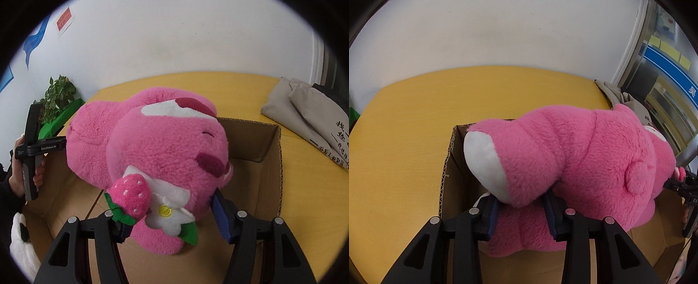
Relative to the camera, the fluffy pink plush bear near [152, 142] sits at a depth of ten centimetres.
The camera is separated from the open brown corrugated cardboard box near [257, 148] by eighteen centimetres.
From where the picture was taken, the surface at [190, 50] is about forty-eight centimetres away.
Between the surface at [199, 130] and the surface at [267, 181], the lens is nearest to the surface at [199, 130].
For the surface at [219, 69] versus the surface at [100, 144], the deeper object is the surface at [219, 69].
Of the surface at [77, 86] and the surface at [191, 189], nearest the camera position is the surface at [191, 189].
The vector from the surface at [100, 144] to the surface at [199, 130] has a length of twelve centimetres.
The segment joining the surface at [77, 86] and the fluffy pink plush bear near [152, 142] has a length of one hundred twenty-four centimetres.
